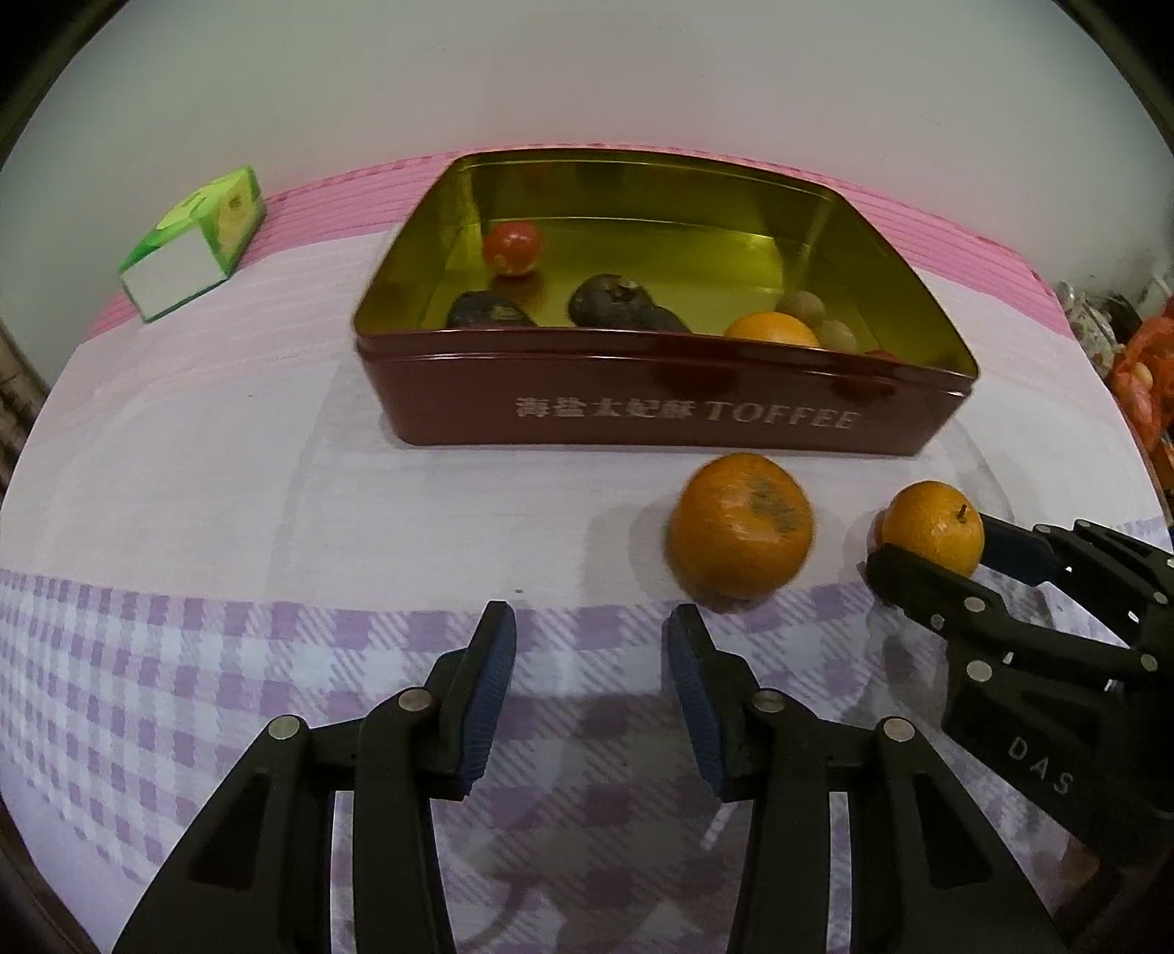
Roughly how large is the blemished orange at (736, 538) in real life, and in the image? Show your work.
True span ≈ 4.2 cm
Opposite edges: (710, 595), (773, 463)
Apparent span = √((773 - 710)² + (595 - 463)²) = 146 px
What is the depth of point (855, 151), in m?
0.31
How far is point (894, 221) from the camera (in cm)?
31.0
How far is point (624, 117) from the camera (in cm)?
30.5
